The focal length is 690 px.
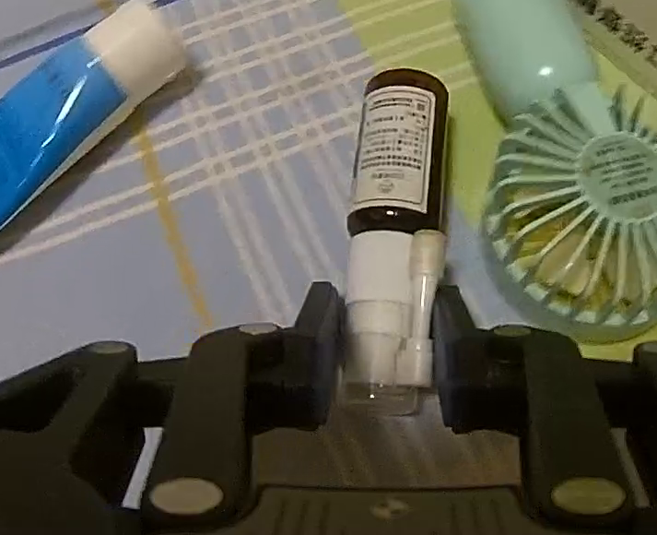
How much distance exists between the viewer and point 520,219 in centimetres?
15.6

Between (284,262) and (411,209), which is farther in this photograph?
(284,262)

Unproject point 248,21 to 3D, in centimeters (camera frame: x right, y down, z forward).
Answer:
(-2.8, -8.1, 21.7)

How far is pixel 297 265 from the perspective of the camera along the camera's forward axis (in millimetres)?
185

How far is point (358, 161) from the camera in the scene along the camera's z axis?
16.7cm

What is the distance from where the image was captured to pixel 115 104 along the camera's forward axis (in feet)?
0.619

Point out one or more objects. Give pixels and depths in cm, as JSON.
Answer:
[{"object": "fan", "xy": [591, 184], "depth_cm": 15.2}, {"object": "spray bottle", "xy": [397, 184], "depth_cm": 16.0}]

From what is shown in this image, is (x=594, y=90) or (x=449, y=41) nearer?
(x=594, y=90)

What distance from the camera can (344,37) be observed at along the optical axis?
213 mm

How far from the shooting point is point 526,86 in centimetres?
17.4

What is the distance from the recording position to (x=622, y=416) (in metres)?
0.094

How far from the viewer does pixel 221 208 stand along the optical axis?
192 millimetres

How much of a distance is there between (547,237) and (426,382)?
4.4 centimetres

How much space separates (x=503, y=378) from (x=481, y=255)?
8.6cm

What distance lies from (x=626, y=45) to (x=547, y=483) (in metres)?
0.176

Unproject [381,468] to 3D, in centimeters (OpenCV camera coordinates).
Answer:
(1.2, 5.0, 16.4)

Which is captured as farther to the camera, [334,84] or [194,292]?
[334,84]

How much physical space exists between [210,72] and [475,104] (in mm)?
84
